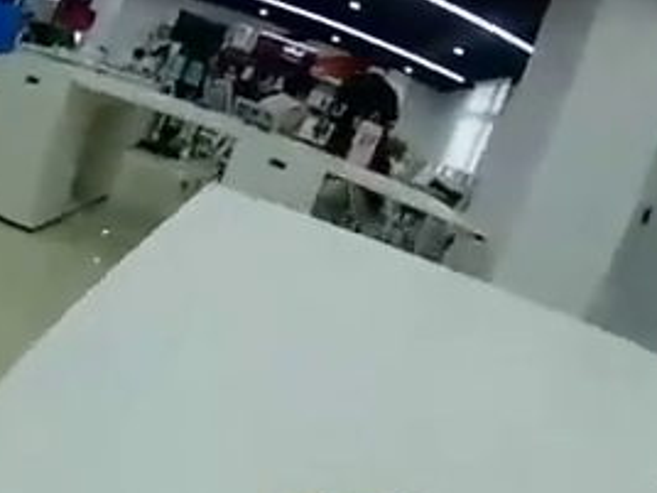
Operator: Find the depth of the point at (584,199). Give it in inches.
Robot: 96.2in
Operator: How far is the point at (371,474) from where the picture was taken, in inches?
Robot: 9.3in
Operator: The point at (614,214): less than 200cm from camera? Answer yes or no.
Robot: no
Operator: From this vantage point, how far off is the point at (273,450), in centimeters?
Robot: 22.7cm
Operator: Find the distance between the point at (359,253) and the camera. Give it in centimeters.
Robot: 70.3cm
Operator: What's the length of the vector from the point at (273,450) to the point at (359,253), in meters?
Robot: 0.488m
